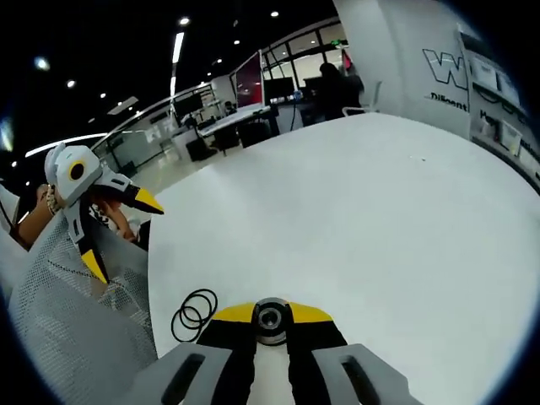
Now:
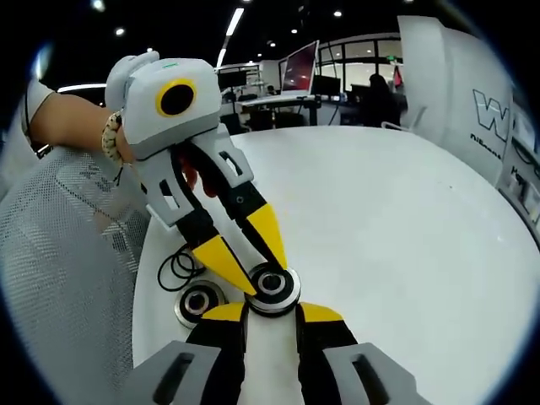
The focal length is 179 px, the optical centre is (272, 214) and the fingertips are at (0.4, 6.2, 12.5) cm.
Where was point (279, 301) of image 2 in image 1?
[276, 334]
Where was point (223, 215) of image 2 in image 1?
[205, 253]
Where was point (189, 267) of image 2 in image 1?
[196, 319]
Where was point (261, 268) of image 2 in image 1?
[259, 306]
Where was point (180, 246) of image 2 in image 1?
[183, 300]
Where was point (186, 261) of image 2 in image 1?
[192, 314]
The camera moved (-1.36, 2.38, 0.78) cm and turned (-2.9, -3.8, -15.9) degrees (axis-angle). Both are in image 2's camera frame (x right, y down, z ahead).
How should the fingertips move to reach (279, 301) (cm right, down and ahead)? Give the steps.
In image 1: (276, 334)
Lens distortion: too large to triangulate
Depth by eye ≈ 11.3 cm
Right of the camera ≈ 0.5 cm
Down from the camera ≈ 6.1 cm
Offset = (right, down, depth) − fingertips = (0.5, 6.1, 11.3) − (0.4, 6.2, 12.5) = (0.1, -0.1, -1.2) cm
Between the fingers? yes
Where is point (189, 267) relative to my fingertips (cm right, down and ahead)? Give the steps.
In image 1: (196, 319)
Lens distortion: too large to triangulate
Depth by eye ≈ 15.5 cm
Right of the camera ≈ -8.1 cm
Down from the camera ≈ 5.2 cm
Offset = (right, down, depth) − fingertips = (-8.1, 5.2, 15.5) − (0.4, 6.2, 12.5) = (-8.5, -1.0, 3.0) cm
Between the fingers? no
